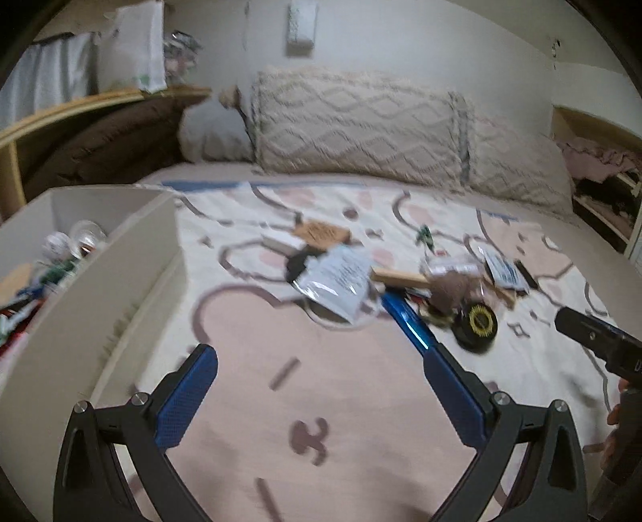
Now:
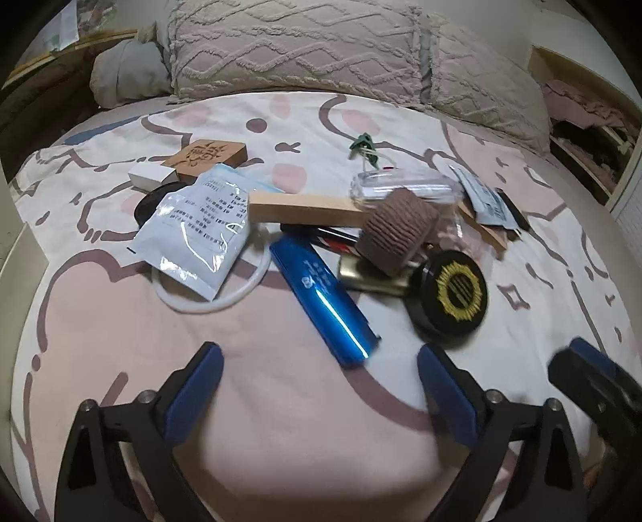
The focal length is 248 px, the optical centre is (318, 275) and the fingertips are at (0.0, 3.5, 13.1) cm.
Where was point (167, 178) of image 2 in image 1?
[301, 246]
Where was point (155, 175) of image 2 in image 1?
[290, 242]
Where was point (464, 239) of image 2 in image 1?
[485, 296]
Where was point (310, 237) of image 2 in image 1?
[401, 293]
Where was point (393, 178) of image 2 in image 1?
[445, 260]
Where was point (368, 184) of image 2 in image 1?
[432, 265]
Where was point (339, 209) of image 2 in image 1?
[418, 280]
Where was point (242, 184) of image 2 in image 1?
[359, 259]
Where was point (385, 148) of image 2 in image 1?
[438, 237]
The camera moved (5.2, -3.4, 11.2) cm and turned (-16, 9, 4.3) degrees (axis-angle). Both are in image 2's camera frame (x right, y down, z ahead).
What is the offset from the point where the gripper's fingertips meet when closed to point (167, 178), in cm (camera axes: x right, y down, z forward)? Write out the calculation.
In image 1: (301, 246)
Lens distortion: too large to triangulate
Depth ≈ 16.4 cm
Right of the camera ≈ -12.4 cm
Down from the camera ≈ -8.0 cm
Offset = (right, down, depth) - fingertips = (-12.4, -8.0, 16.4) - (0.0, 3.5, 13.1) = (-12.4, -11.5, 3.3) cm
Between the fingers? no
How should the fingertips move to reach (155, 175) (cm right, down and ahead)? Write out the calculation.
In image 1: (290, 242)
Lens distortion: too large to triangulate
Depth ≈ 16.6 cm
Right of the camera ≈ -14.0 cm
Down from the camera ≈ -8.7 cm
Offset = (right, down, depth) - fingertips = (-14.0, -8.7, 16.6) - (0.0, 3.5, 13.1) = (-14.0, -12.2, 3.5) cm
Between the fingers? no
